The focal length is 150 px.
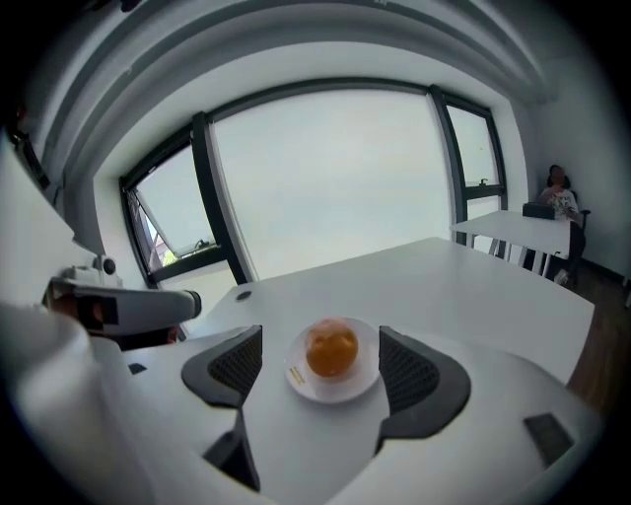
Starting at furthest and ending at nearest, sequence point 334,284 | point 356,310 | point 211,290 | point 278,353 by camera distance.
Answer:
point 211,290
point 334,284
point 356,310
point 278,353

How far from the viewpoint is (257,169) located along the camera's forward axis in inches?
29.73

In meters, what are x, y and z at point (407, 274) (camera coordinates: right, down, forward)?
(0.232, 0.060, 0.350)

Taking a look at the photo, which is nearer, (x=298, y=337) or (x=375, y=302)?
(x=298, y=337)

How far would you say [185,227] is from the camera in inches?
37.55

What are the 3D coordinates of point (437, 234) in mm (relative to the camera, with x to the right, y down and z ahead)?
(892, -129, 941)

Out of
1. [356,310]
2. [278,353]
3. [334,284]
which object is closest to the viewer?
[278,353]

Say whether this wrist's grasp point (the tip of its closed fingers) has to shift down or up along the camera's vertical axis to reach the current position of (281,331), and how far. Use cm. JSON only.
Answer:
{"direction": "down", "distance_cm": 10.8}

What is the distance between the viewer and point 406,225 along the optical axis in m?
0.909

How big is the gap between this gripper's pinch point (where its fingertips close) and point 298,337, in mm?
167

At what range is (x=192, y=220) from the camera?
933 millimetres

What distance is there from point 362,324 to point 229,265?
2.729 ft

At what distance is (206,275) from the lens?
2.922ft

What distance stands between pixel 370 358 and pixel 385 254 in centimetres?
40.1

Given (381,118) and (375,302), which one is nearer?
(375,302)

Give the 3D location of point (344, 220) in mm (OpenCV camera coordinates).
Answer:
(158, -186, 875)

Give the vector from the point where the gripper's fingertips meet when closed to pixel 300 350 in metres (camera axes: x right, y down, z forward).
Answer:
(-0.022, 0.106, 0.106)

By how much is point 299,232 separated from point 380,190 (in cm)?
55.6

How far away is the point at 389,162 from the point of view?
0.790m

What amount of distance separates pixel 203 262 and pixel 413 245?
1135 mm

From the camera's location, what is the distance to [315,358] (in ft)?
0.503

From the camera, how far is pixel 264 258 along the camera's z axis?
90.6 cm

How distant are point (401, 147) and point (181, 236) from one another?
1774mm

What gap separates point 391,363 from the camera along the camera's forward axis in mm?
68

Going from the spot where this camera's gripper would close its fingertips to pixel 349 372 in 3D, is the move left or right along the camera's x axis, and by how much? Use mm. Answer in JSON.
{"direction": "right", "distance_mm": 48}

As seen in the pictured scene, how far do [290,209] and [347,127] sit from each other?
601 mm

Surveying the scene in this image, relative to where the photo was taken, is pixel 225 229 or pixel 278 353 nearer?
pixel 278 353
